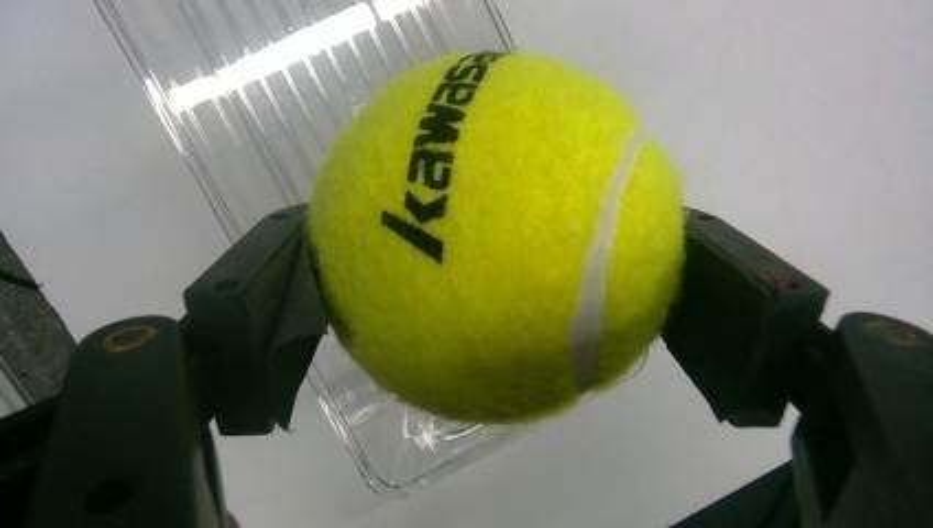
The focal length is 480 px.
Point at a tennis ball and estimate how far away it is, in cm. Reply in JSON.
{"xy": [496, 214], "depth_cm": 7.1}
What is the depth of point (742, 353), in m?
0.080
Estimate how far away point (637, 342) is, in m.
0.082
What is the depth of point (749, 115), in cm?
22.6
